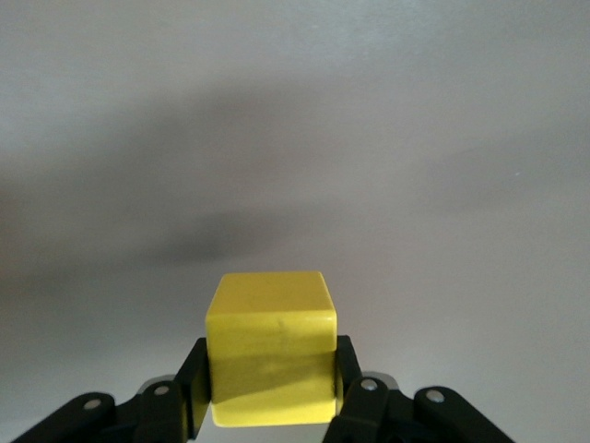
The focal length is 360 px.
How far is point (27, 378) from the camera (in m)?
0.444
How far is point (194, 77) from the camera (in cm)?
29.4
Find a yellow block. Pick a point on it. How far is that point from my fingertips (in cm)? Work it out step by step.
Where the fingertips would meet: at (273, 353), depth: about 16.4 cm
Yellow block: at (271, 320), depth: about 13.2 cm
Forward = object depth - fingertip depth = 13.2 - 16.4 = -3.2 cm
Right of the fingertips: about 0.1 cm
Down from the fingertips: about -2.4 cm
Distance = sqrt(forward^2 + right^2 + down^2) = sqrt((-3.2)^2 + 0.1^2 + (-2.4)^2) = 4.0 cm
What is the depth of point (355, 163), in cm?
32.5
